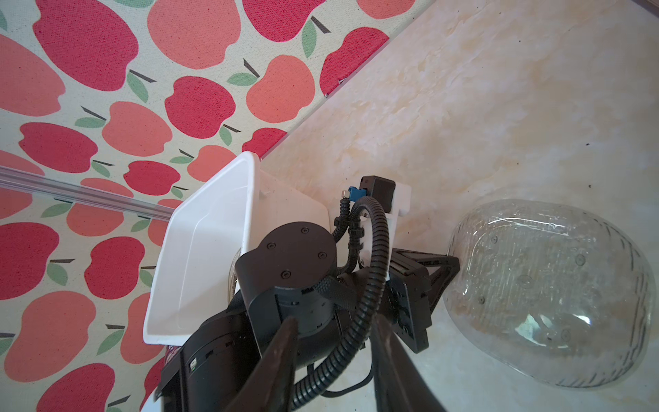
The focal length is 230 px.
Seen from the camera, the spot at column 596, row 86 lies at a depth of 24 cm.
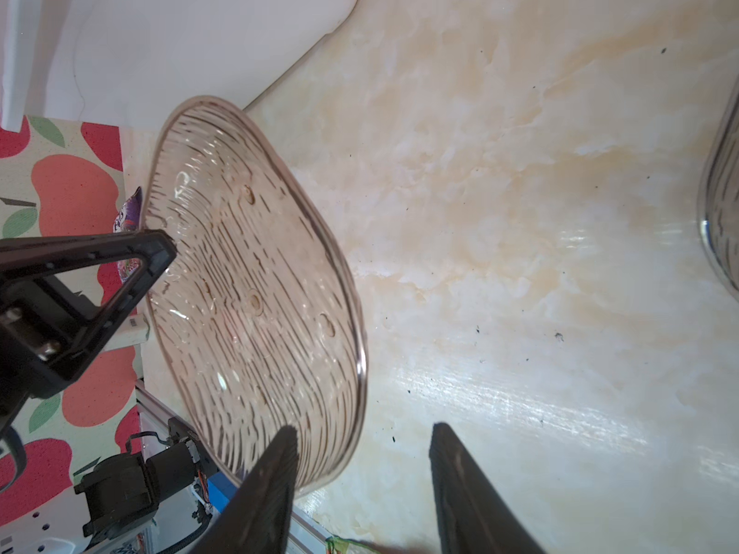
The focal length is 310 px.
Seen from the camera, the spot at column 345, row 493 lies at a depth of 31 cm.
